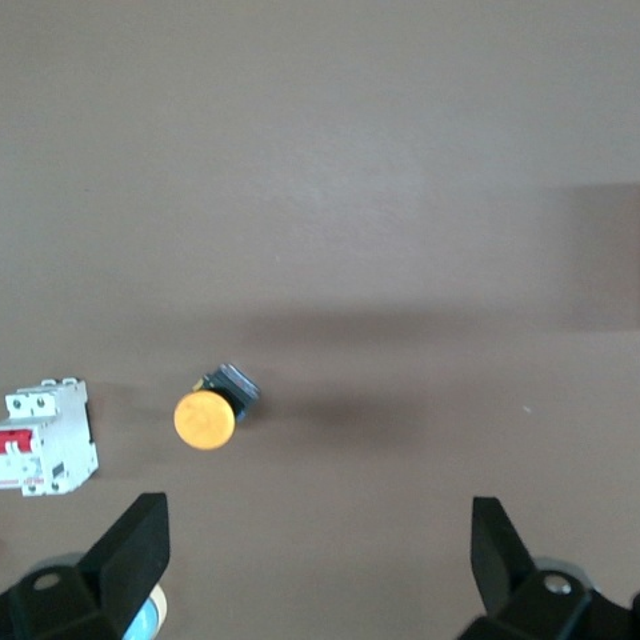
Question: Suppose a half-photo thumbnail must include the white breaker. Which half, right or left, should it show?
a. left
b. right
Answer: a

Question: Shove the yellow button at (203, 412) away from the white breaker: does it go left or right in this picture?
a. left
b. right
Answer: b

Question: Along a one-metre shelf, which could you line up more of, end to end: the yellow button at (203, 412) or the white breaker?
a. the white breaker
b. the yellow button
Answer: b

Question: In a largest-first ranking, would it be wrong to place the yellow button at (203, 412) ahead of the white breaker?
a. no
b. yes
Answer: b

